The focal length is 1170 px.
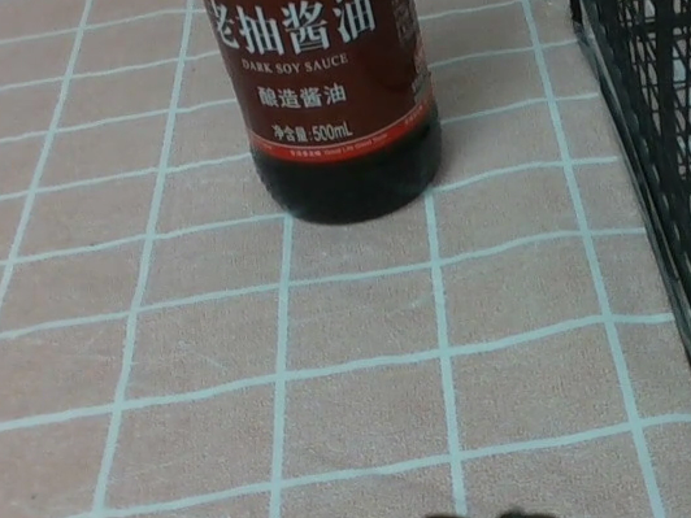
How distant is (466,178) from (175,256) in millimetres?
100

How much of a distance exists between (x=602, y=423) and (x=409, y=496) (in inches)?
2.11

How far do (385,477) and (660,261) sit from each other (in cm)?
10.8

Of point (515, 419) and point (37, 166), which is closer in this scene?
point (515, 419)

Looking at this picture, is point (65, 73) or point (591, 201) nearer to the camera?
point (591, 201)

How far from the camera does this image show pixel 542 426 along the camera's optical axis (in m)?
0.303

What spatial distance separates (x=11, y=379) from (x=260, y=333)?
76 millimetres

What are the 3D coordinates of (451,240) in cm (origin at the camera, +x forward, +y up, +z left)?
(37.0, 0.6, -3.3)

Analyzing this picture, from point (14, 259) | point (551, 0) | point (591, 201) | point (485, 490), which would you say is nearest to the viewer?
point (485, 490)

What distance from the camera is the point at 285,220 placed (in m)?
0.398

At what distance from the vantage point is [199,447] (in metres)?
0.325

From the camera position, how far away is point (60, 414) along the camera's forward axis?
348mm

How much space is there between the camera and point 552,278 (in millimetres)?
347

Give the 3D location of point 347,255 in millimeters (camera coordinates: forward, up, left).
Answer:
(376, 1, -1)

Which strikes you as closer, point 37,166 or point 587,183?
point 587,183

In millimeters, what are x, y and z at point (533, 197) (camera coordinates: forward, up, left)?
(378, 20, -61)

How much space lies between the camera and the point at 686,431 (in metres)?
0.291

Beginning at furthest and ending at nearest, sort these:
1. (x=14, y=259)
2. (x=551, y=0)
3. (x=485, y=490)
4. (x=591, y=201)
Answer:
(x=551, y=0) → (x=14, y=259) → (x=591, y=201) → (x=485, y=490)

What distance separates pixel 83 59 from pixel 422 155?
7.79 inches

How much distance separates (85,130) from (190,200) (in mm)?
77

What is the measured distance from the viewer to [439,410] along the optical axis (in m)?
0.316

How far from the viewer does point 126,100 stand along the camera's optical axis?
18.98 inches

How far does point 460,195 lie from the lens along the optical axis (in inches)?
15.23
